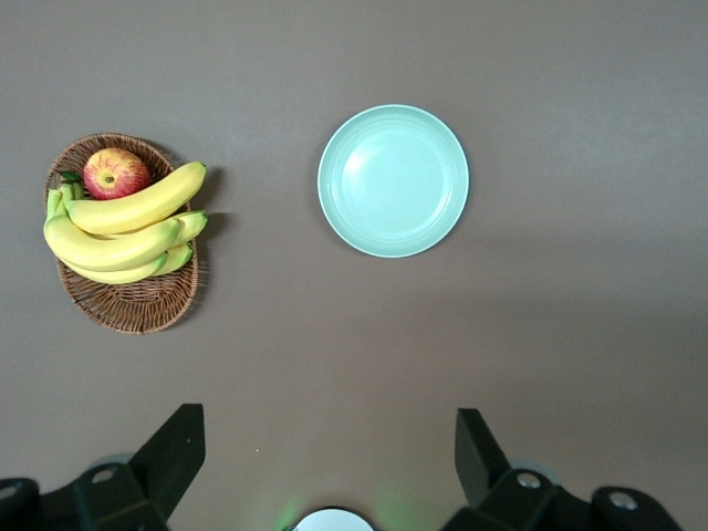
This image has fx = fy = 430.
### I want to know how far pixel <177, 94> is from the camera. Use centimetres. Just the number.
57.8

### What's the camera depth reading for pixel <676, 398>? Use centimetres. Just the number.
63.9

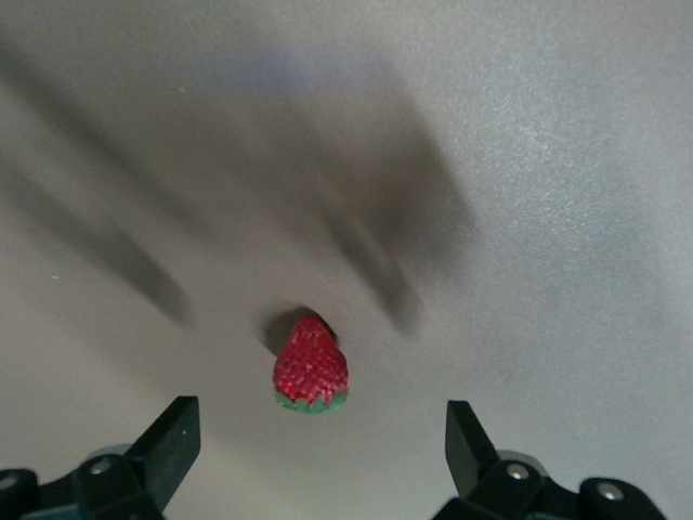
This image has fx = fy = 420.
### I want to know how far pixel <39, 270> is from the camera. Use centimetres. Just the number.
16.6

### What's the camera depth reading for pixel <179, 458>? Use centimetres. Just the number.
13.3

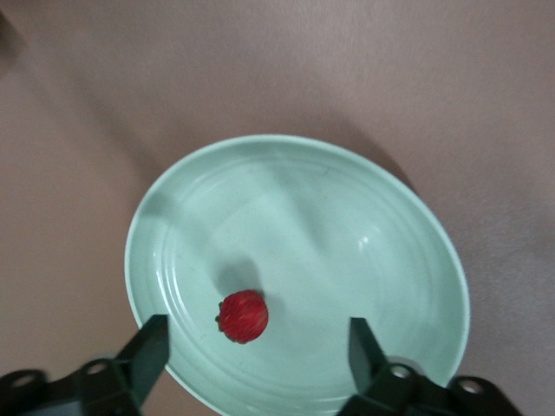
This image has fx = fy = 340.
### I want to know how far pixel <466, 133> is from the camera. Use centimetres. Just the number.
16.4

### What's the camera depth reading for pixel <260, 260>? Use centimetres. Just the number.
21.2

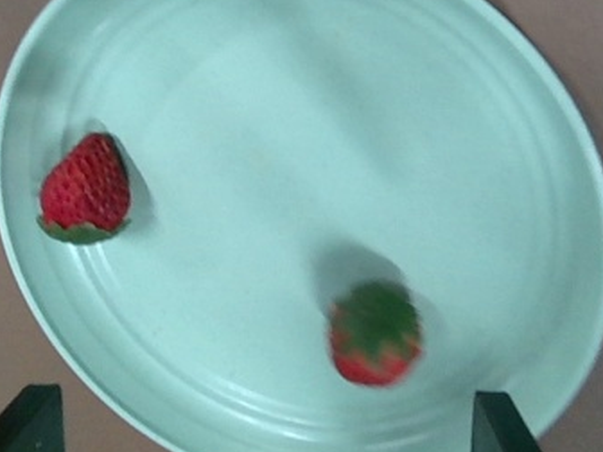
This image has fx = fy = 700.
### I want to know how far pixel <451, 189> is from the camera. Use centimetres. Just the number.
21.6

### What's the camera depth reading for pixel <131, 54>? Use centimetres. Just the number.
22.2

